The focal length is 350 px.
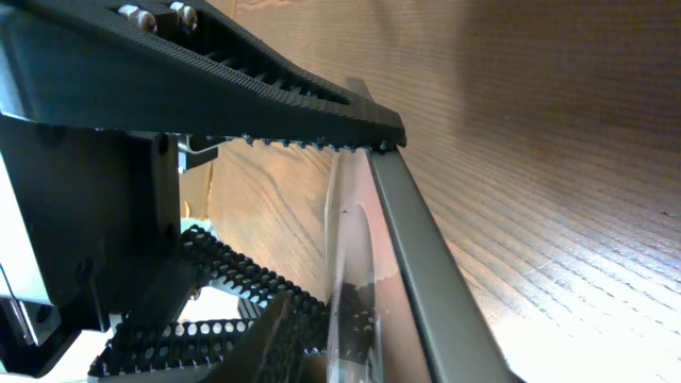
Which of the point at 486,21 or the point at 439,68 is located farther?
the point at 439,68

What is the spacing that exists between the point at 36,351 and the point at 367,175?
111 mm

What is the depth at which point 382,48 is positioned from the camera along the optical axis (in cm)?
28.3

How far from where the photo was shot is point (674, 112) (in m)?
0.131

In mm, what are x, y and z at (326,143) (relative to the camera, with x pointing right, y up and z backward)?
(-2, 10, -73)

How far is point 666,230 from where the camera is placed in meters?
0.132

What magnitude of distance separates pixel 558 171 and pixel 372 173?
0.135 m

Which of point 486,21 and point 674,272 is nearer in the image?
point 674,272

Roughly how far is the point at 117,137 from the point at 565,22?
19.7 centimetres

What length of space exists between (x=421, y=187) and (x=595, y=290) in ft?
0.376

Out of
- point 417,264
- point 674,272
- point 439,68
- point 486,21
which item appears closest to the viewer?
point 417,264

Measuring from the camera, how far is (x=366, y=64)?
301 mm

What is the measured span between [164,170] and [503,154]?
0.551 ft

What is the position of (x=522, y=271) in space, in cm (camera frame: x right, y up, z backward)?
(9.6, -4.2, -17.8)

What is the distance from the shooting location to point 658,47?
13.6 centimetres

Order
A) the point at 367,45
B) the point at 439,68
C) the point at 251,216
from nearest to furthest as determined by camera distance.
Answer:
the point at 439,68 → the point at 367,45 → the point at 251,216

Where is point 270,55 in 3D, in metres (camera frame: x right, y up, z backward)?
(-0.016, 0.033, -0.085)

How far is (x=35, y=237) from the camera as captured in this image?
2.88 inches

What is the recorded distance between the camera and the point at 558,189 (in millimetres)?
165

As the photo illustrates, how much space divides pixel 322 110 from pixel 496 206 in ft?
0.508

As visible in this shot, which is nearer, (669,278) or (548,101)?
(669,278)

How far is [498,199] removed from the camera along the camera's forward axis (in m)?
0.191

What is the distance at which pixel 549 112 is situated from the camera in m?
0.169
